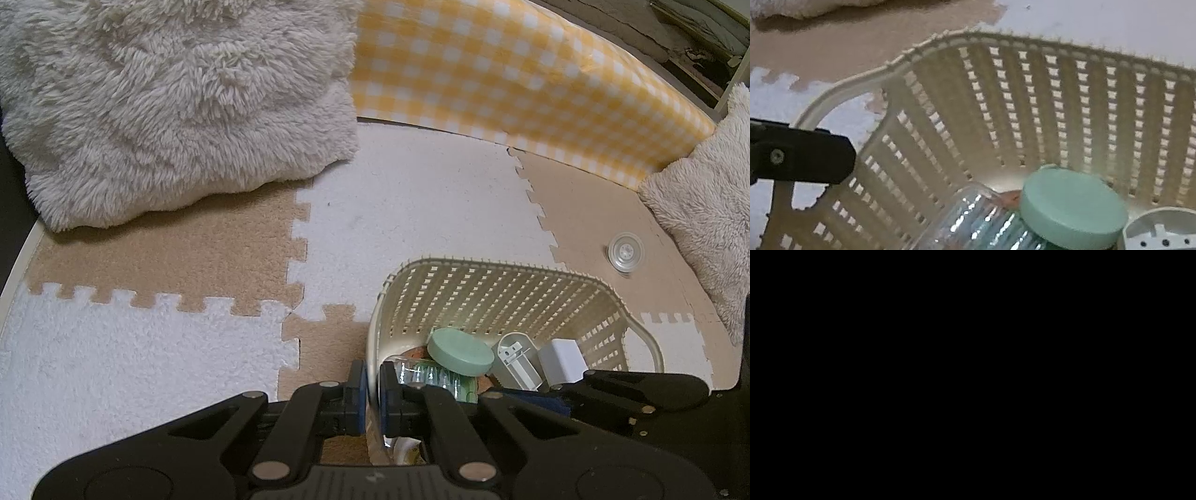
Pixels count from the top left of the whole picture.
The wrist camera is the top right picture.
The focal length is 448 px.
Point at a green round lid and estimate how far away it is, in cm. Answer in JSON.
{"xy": [1071, 209], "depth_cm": 18.5}
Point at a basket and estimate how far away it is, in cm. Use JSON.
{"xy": [1125, 108], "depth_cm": 16.7}
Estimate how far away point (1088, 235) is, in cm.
17.6
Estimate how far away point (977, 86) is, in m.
0.201
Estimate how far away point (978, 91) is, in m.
0.203
